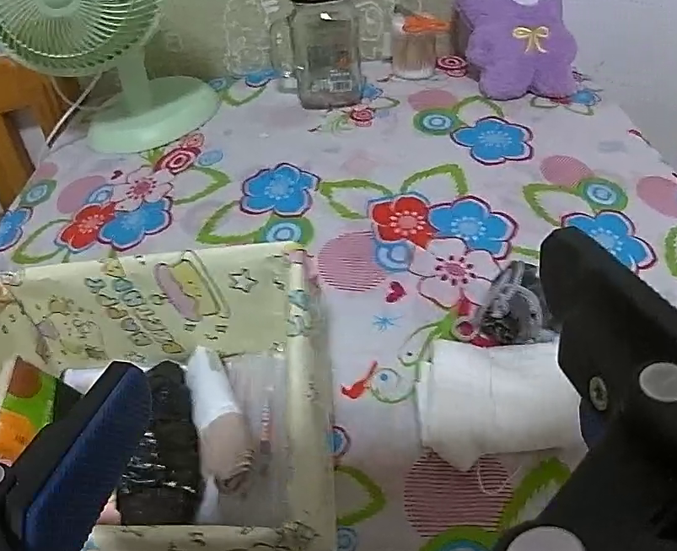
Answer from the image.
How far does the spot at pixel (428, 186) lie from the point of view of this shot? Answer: 17.6 inches
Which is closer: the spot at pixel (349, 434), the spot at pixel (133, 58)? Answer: The spot at pixel (349, 434)
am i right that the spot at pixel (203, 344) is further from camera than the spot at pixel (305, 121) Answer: No
